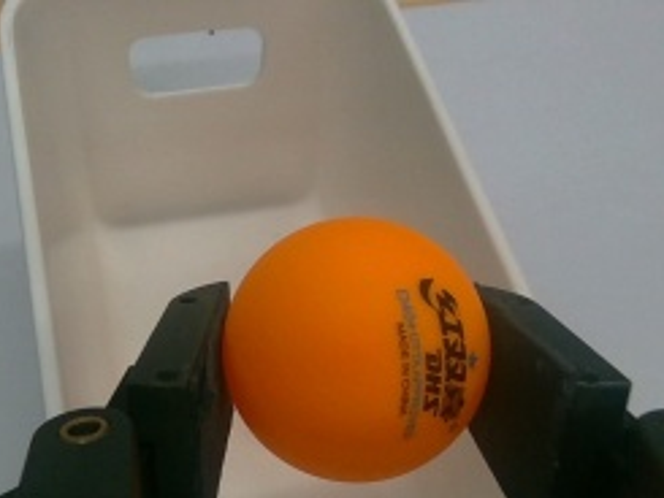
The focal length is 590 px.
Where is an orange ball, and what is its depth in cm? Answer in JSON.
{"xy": [356, 336], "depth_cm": 8.3}
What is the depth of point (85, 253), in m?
0.206
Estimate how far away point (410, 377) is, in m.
0.083
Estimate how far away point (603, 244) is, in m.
0.249
